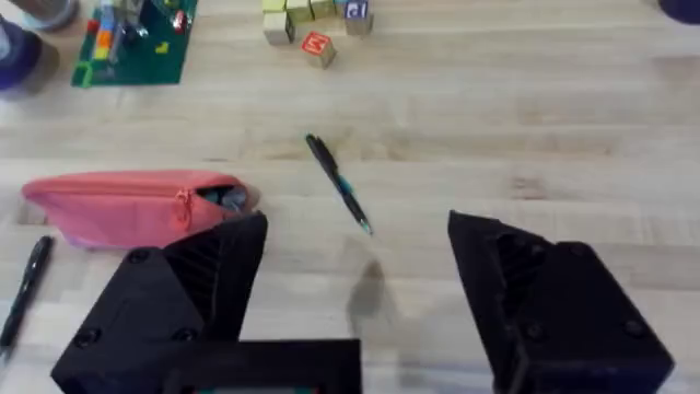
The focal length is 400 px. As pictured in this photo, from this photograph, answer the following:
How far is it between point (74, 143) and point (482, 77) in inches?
21.13

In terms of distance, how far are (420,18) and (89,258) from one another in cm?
51.3

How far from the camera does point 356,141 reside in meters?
0.484

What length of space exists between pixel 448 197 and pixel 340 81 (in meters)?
0.203

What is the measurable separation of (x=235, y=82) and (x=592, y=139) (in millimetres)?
441

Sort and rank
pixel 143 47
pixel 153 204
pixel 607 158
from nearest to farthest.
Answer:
1. pixel 153 204
2. pixel 607 158
3. pixel 143 47

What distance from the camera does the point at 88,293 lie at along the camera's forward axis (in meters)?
0.466

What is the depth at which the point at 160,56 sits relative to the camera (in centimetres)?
55.7

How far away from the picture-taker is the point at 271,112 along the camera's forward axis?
1.677ft

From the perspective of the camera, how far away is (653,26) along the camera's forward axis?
1.593 ft

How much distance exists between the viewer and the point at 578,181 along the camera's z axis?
436mm

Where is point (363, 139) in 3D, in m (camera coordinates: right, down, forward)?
(0.011, -0.063, 0.483)

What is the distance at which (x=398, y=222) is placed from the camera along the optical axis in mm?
446

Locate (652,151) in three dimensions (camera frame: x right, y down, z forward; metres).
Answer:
(0.325, -0.044, 0.436)

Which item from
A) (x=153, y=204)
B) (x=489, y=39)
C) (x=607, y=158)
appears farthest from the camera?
(x=489, y=39)

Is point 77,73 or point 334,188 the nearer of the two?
point 334,188

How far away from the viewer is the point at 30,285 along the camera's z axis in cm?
47.0

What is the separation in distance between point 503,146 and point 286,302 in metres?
0.301

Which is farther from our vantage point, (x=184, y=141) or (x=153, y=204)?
(x=184, y=141)

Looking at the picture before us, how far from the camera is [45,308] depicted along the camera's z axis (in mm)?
467

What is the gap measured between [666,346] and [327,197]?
36.5 cm

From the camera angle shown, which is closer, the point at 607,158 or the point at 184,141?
the point at 607,158

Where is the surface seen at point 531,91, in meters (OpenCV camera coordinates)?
(0.210, -0.119, 0.477)
